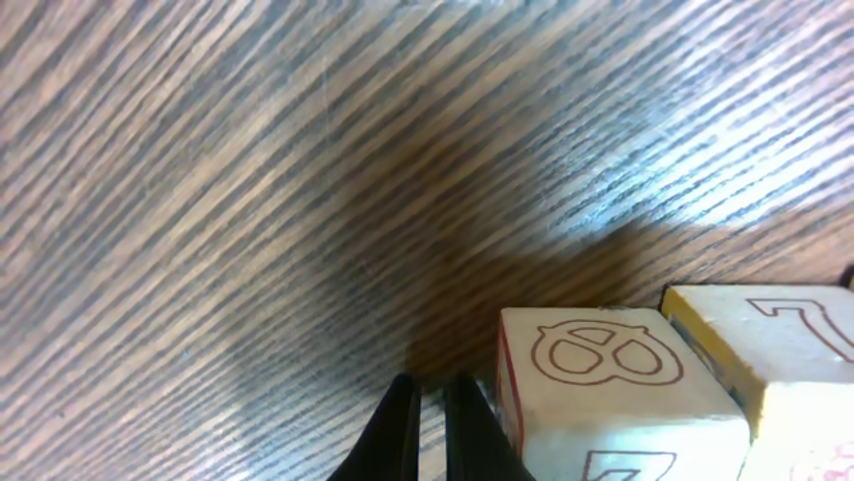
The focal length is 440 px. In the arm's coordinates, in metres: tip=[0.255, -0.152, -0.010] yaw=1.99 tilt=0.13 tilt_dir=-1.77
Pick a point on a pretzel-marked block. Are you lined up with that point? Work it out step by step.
Pretzel-marked block: pixel (618, 412)
Spot straight below the gripper: (425, 389)
Offset right in the picture ≈ 0.030 m
Offset up in the picture ≈ 0.024 m (as if seen from straight overhead; perspective puts the point's pixel below the landing spot)
Picture right, in the arm's axes = (cos(yaw), sin(yaw)) = (cos(1.99), sin(1.99)) = (-0.407, 0.913)
Picture up, in the arm's axes = (-sin(yaw), cos(yaw)) = (-0.913, -0.407)
Move = offset right × picture right + offset up × picture up = 0.030 × (-0.407, 0.913) + 0.024 × (-0.913, -0.407) = (-0.034, 0.018) m
Goal = tip + move = (0.255, -0.152) + (-0.034, 0.018) = (0.221, -0.134) m
Length of the move = √((-0.034)² + 0.018²) = 0.038 m
Lined up (within 0.02 m)? 0.038 ≥ 0.02, so no
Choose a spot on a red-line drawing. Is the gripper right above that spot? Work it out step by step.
Red-line drawing: pixel (601, 336)
Spot straight below the gripper: (425, 389)
Offset right in the picture ≈ 0.033 m
Offset up in the picture ≈ 0.024 m
Picture right, in the arm's axes = (cos(yaw), sin(yaw)) = (cos(1.99), sin(1.99)) = (-0.407, 0.913)
Picture up, in the arm's axes = (-sin(yaw), cos(yaw)) = (-0.913, -0.407)
Move = offset right × picture right + offset up × picture up = 0.033 × (-0.407, 0.913) + 0.024 × (-0.913, -0.407) = (-0.035, 0.020) m
Goal = tip + move = (0.255, -0.152) + (-0.035, 0.020) = (0.220, -0.132) m
Length of the move = √((-0.035)² + 0.020²) = 0.040 m
Lined up (within 0.02 m)? 0.040 ≥ 0.02, so no
